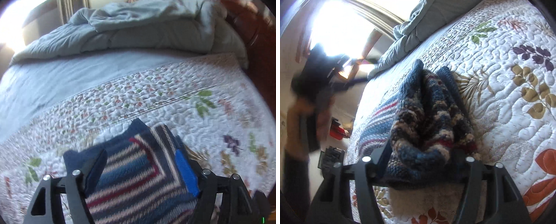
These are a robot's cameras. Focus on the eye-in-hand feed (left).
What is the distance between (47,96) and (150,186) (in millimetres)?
477

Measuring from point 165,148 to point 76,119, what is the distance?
0.838 ft

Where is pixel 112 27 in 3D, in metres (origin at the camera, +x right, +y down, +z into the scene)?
(-0.117, -0.380, 0.389)

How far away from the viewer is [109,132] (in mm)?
274

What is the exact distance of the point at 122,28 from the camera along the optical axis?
1.292ft

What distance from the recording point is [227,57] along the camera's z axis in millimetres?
421

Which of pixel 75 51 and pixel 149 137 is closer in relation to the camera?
pixel 149 137

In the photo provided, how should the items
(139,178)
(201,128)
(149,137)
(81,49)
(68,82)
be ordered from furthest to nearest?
1. (81,49)
2. (68,82)
3. (201,128)
4. (149,137)
5. (139,178)

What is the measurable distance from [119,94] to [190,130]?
0.23 metres

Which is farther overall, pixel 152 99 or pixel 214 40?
pixel 214 40

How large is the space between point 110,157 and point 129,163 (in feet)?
0.12

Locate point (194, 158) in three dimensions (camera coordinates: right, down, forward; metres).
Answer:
(0.138, 0.113, 0.233)

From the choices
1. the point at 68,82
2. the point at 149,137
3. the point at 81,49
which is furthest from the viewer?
the point at 81,49

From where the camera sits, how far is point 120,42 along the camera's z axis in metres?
0.44

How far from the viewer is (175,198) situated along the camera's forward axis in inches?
5.59

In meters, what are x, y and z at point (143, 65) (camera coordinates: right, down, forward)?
(0.017, -0.172, 0.391)

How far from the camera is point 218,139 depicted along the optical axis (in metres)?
0.26

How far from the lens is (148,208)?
0.13 metres

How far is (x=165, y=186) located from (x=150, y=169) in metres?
0.04

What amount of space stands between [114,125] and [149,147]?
0.398 feet

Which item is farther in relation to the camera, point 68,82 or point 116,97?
point 68,82

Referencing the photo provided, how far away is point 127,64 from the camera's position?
40.2cm

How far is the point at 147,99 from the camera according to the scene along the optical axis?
1.041 feet
